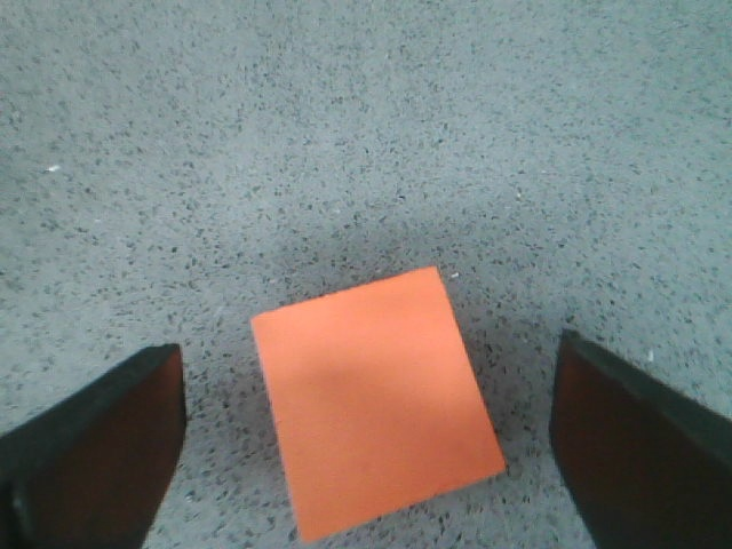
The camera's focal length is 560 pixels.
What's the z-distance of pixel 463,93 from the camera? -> That's 27.6 cm.
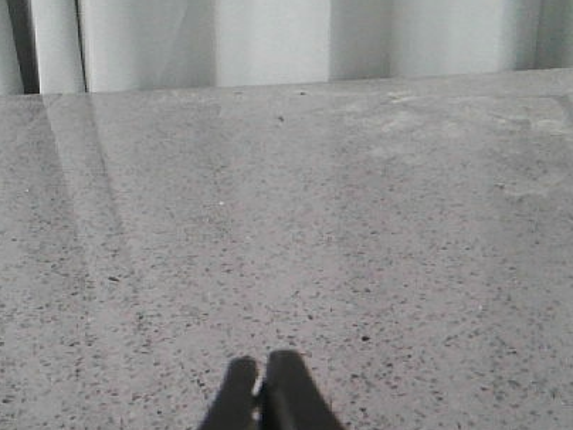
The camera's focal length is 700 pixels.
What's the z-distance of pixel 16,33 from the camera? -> That's 64.9 cm.
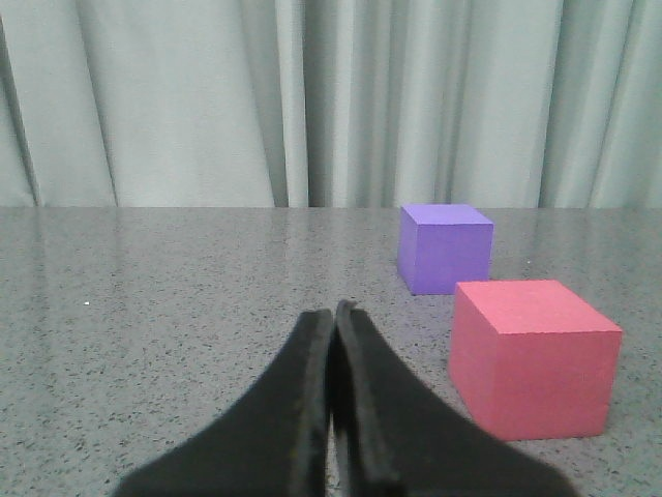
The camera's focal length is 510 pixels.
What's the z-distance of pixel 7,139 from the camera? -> That's 61.3 cm.
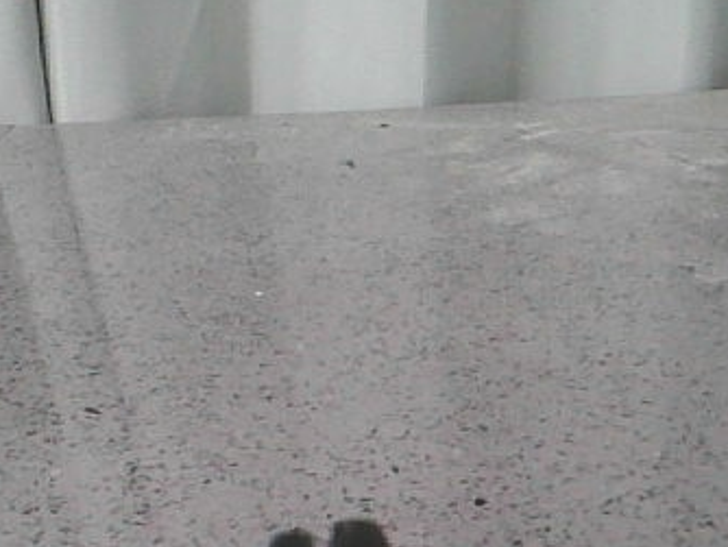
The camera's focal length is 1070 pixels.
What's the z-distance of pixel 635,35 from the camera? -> That's 65.8 cm.
